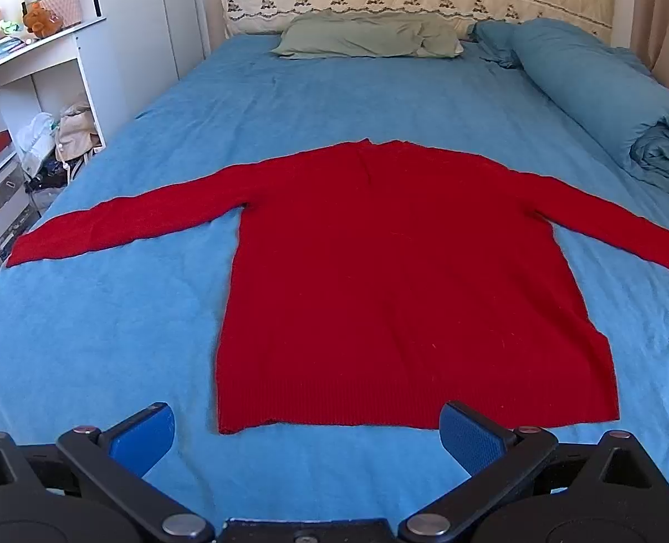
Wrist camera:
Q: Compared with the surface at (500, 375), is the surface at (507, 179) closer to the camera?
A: nope
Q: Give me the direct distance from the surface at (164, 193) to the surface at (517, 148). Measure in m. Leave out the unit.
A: 0.684
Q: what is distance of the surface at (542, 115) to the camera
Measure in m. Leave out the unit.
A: 0.924
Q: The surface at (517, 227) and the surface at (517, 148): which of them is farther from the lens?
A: surface at (517, 148)
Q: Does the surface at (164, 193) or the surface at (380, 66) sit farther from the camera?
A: surface at (380, 66)
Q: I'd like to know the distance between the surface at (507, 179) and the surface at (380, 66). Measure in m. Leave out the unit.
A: 0.744
